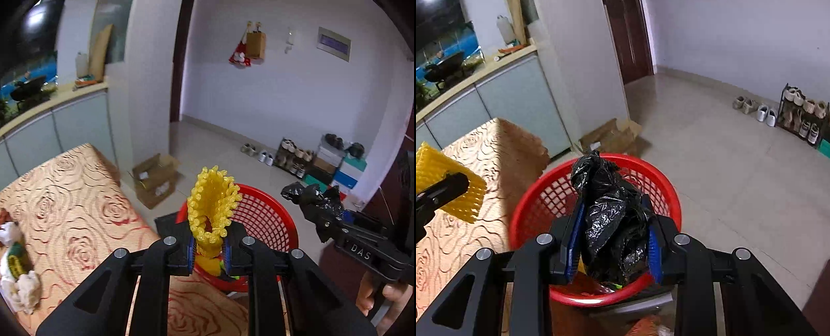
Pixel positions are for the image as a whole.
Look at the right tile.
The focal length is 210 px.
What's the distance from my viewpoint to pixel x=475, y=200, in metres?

Pixel x=475, y=200 lies at roughly 0.149 metres from the camera.

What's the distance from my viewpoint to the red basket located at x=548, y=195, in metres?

In camera coordinates, the red basket located at x=548, y=195 has a depth of 0.284 metres.

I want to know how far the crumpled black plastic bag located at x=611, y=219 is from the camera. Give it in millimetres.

From the viewpoint of this photo, the crumpled black plastic bag located at x=611, y=219 is 94 millimetres away.

